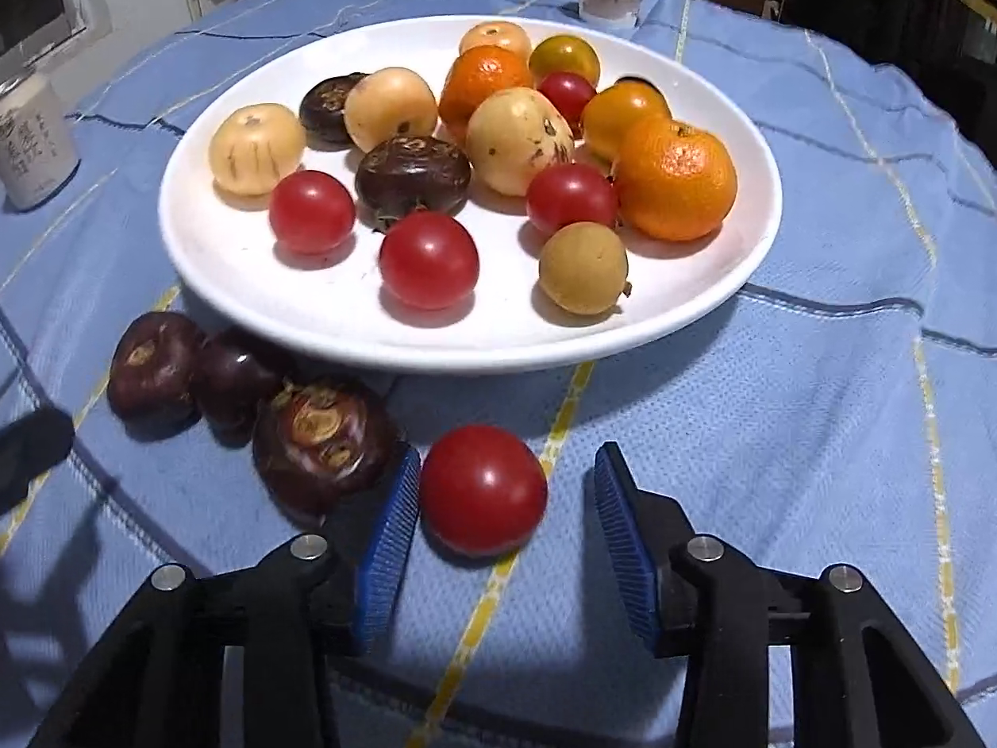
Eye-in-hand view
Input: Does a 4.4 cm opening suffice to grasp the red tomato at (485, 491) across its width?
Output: yes
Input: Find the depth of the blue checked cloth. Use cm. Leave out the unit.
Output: 14.1
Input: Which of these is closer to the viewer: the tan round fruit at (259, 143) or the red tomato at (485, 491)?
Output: red tomato
